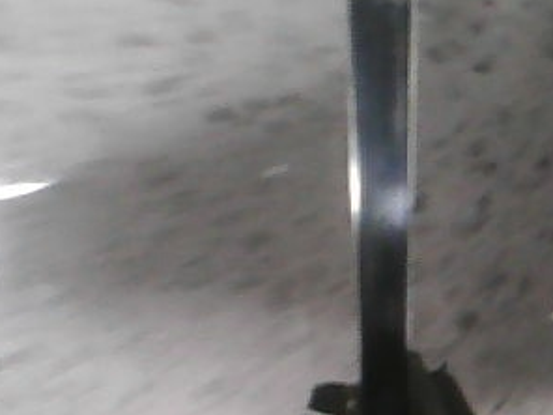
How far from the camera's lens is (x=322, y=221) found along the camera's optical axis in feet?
0.440

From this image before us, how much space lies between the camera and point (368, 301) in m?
0.127

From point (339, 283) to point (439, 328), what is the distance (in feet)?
0.056

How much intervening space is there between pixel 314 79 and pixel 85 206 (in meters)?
0.037

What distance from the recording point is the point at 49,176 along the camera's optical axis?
0.434 feet

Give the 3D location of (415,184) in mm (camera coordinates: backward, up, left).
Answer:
(-131, 3, -20)

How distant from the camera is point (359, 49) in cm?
12.2

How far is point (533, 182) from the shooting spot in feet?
0.435

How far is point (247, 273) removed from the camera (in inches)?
5.38

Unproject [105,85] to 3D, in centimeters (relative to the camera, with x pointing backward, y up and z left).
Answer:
(-12.8, 1.7, 2.3)

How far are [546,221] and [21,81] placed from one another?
77 mm

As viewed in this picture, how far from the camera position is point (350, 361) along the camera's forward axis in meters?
0.141

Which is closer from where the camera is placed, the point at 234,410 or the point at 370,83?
the point at 370,83

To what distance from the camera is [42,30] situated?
126 mm

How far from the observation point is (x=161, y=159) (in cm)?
13.2

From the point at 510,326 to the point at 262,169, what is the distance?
45 millimetres

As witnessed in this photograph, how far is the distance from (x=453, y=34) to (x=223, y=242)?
4.4 cm

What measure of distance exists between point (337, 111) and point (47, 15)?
0.040 metres

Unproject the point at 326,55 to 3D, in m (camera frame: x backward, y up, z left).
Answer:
(-0.127, 0.021, -0.007)

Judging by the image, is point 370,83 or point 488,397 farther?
point 488,397
